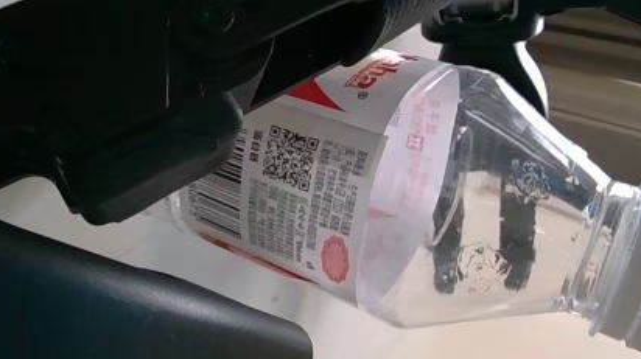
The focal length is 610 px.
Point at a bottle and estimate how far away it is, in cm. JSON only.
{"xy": [402, 184], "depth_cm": 11.3}
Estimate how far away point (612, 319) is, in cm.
10.8
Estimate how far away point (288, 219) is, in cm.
12.4
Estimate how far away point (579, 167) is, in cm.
11.4
